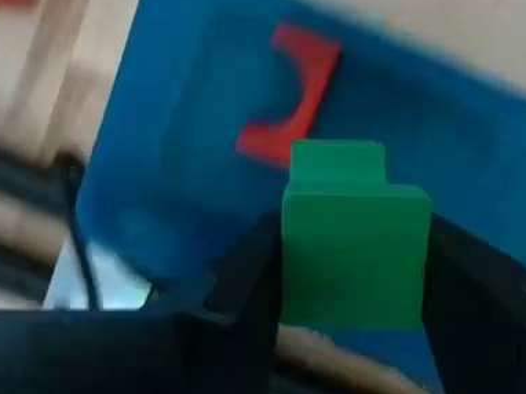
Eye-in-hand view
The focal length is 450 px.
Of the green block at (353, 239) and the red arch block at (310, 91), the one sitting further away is the red arch block.
